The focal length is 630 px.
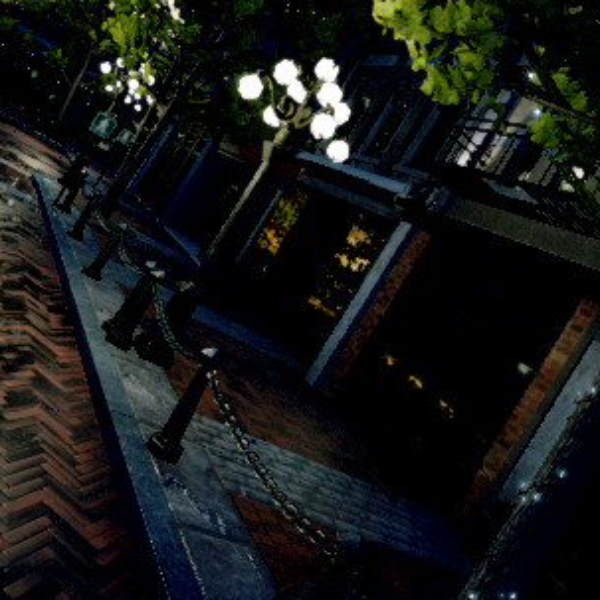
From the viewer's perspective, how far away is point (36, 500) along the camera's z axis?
370 centimetres

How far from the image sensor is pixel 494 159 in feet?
33.5

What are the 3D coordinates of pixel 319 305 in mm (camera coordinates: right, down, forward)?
(352, 59, 11939)

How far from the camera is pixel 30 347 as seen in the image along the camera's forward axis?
558 cm

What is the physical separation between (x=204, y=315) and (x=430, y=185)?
4.43 meters

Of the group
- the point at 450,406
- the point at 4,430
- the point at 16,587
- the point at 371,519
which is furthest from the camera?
the point at 450,406

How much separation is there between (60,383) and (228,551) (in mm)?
2090

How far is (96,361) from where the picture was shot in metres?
5.73

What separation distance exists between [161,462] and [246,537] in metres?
0.81

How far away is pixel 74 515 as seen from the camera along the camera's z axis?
3787mm

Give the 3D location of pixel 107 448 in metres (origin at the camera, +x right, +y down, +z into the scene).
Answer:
(-1.40, 1.05, 4.69)

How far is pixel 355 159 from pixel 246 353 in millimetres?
5432

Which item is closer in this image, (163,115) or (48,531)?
(48,531)

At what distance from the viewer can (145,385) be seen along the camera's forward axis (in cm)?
597

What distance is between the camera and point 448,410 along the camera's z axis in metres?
8.83

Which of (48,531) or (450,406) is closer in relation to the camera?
(48,531)

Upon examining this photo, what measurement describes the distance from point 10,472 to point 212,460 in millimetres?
1833

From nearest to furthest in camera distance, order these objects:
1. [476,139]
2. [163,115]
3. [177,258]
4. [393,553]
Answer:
[393,553], [476,139], [163,115], [177,258]

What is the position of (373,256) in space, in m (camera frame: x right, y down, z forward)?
(1.29, -0.82, 11.28)

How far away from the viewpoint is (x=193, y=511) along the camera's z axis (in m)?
4.35

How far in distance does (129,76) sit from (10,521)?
13902 millimetres

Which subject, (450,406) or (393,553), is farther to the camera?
(450,406)

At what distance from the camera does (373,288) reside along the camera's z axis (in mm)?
10419
